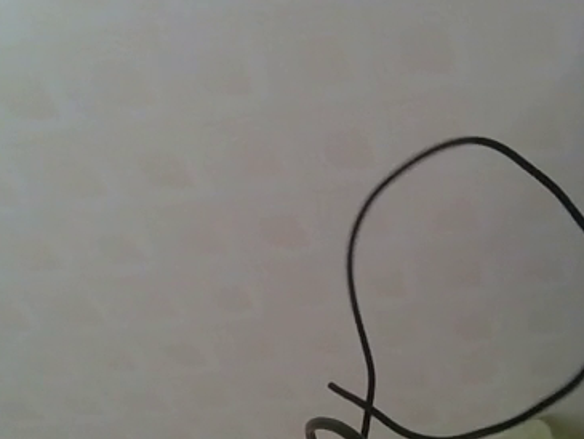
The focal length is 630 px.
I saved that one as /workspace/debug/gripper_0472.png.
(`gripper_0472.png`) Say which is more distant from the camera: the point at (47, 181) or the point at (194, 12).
Looking at the point at (47, 181) and the point at (194, 12), the one further back is the point at (47, 181).
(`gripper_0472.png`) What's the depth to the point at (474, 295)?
Along the camera's viewing axis, the point at (474, 295) is 37.6 cm out.
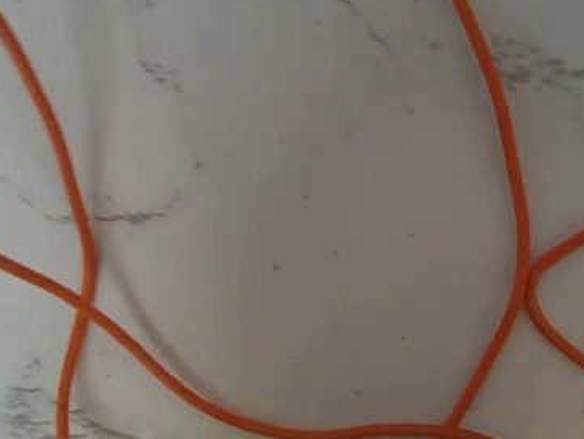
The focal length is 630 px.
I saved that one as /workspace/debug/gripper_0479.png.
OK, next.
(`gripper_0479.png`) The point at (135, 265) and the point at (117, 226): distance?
The straight-line distance between the point at (135, 265) and the point at (117, 226) is 0.7 cm.
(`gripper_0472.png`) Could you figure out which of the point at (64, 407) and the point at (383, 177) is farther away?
For the point at (64, 407) versus the point at (383, 177), the deeper object is the point at (64, 407).
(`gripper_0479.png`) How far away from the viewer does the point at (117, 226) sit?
The range from the camera to the point at (117, 226) is 10.3 cm.
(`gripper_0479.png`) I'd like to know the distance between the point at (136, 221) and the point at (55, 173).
The direct distance between the point at (136, 221) and the point at (55, 173) works out to 1.5 cm.
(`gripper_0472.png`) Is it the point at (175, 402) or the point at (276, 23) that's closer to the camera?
The nearer to the camera, of the point at (175, 402) and the point at (276, 23), is the point at (276, 23).
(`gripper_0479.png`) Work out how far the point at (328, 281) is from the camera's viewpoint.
In camera coordinates, the point at (328, 281) has a depth of 9.7 cm.
